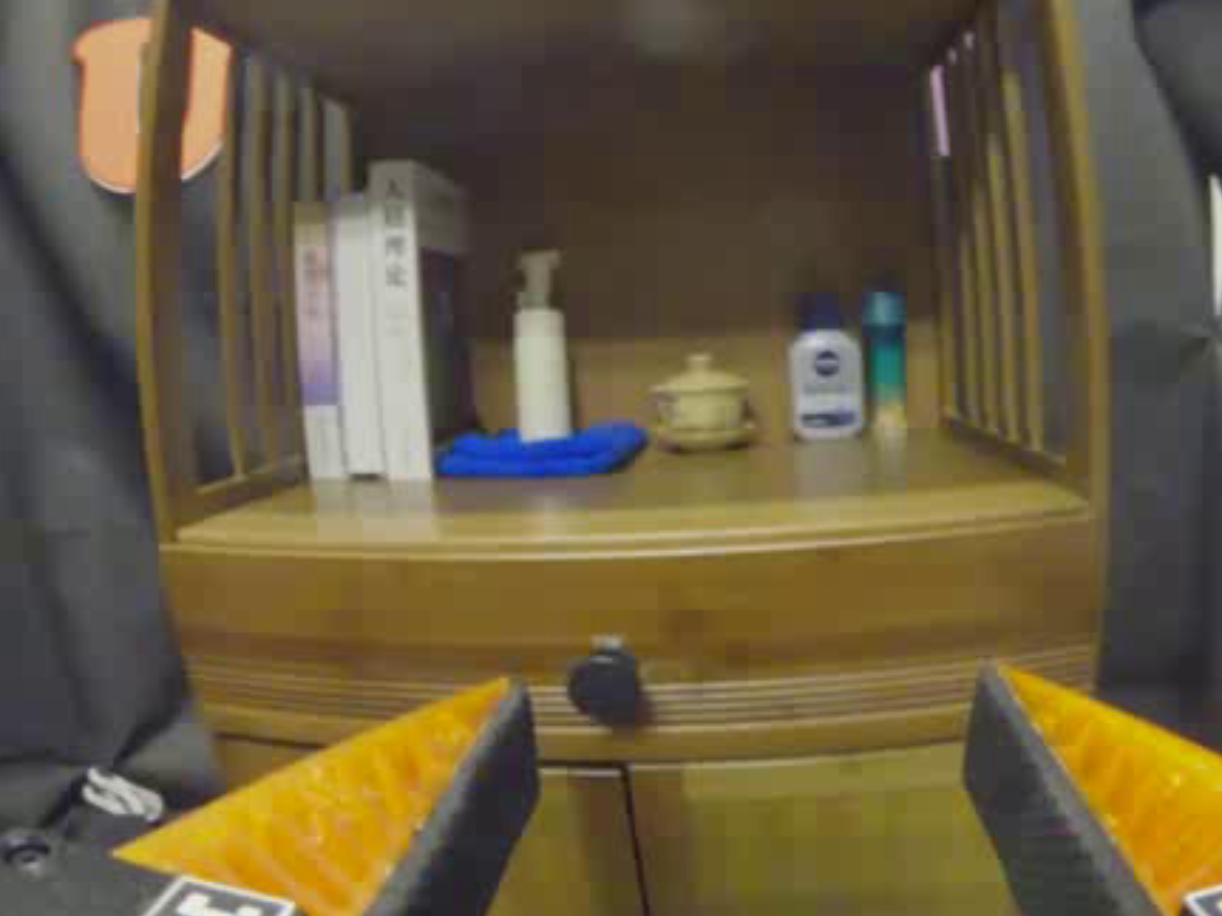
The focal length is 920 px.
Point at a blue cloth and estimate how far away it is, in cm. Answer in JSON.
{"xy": [605, 446], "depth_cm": 67.6}
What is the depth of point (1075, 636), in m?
0.464
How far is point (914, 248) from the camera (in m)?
0.816
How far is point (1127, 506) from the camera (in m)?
1.086
